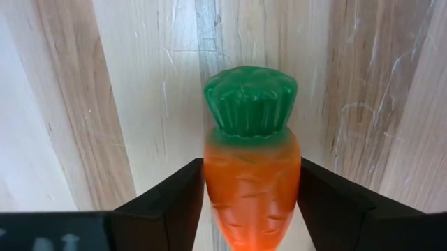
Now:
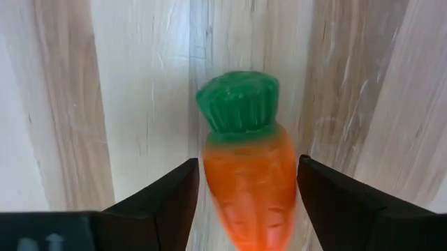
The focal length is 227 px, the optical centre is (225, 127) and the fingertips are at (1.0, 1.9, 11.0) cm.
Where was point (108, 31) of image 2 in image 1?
[114, 32]
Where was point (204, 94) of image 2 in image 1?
[214, 91]
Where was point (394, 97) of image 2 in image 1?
[434, 73]
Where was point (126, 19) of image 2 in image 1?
[130, 18]
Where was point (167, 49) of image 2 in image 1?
[175, 45]
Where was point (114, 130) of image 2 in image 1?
[130, 132]
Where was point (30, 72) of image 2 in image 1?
[44, 82]
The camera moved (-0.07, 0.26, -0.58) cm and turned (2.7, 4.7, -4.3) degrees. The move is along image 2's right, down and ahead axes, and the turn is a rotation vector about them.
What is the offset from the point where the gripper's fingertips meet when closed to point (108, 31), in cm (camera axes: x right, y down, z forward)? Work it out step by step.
Same point in image 1: (114, 32)
Lens distortion: small
Corrected for the turn = (114, 32) rotated by (-2.7, -4.7, 4.3) degrees = (100, 32)
Disparity in x = 100 − 108 = -8 px, too small to triangulate
Estimated depth ≈ 10.2 cm
Right of the camera = (x − centre x) × depth ÷ focal length = (108 − 225) × 10.2 ÷ 227 = -5.3 cm
Down from the camera = (y − centre y) × depth ÷ focal length = (31 − 127) × 10.2 ÷ 227 = -4.3 cm
From the fingertips = (right, down, depth) − fingertips = (-5.3, -4.3, 10.2) − (1.0, 1.9, 11.0) = (-6.3, -6.2, -0.8) cm
Would closing now pinch that exact spot? no
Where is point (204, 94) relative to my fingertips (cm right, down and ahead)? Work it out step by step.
Same point in image 1: (214, 91)
Lens distortion: small
Corrected for the turn = (214, 91) rotated by (-2.7, -4.7, 4.3) degrees = (198, 100)
Disparity in x = 198 − 204 = -6 px, too small to triangulate
Estimated depth ≈ 9.9 cm
Right of the camera = (x − centre x) × depth ÷ focal length = (204 − 225) × 9.9 ÷ 227 = -0.9 cm
Down from the camera = (y − centre y) × depth ÷ focal length = (94 − 127) × 9.9 ÷ 227 = -1.4 cm
From the fingertips = (right, down, depth) − fingertips = (-0.9, -1.4, 9.9) − (1.0, 1.9, 11.0) = (-1.9, -3.3, -1.1) cm
Would closing now pinch that exact spot? no
